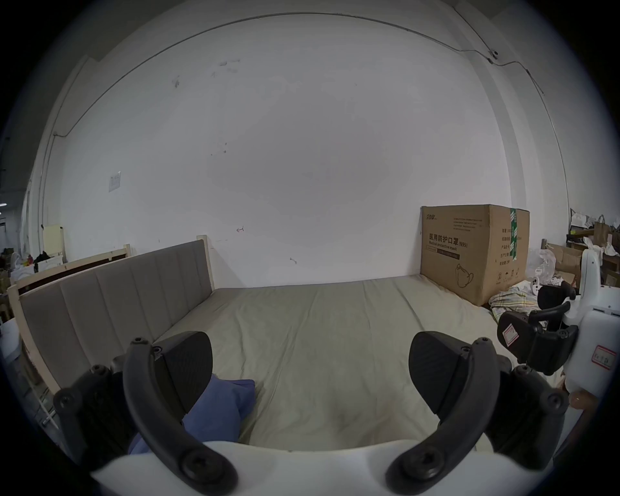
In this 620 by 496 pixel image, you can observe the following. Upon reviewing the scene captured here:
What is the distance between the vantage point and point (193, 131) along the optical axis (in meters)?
0.99

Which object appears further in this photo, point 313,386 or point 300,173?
point 300,173

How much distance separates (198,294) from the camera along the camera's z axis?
0.94 m

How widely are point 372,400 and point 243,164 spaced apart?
1.31m

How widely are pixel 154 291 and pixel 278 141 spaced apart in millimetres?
1087

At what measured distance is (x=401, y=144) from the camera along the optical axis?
3.460 feet

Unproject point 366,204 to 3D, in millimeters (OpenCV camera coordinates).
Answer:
(359, -286, 1128)

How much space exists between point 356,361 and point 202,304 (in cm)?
87.9

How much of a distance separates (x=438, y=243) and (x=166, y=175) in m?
1.98

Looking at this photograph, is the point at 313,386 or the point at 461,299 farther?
the point at 461,299

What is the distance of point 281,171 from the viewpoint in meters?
1.08

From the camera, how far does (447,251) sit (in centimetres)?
90.3

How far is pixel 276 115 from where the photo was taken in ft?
3.30

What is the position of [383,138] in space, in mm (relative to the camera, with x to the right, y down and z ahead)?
(499, -758, 1050)

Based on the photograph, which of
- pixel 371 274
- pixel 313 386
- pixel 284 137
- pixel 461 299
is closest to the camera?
pixel 313 386

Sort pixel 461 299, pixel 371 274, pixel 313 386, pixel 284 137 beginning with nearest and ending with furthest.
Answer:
pixel 313 386
pixel 461 299
pixel 284 137
pixel 371 274

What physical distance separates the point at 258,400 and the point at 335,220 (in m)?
1.01

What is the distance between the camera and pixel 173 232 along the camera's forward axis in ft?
3.65

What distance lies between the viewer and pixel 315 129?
1.03 m

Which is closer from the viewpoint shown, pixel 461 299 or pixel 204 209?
pixel 461 299

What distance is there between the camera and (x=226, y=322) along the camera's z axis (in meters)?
0.72

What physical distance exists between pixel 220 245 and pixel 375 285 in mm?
1036

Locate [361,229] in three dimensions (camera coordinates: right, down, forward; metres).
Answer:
(0.332, -0.128, 1.153)
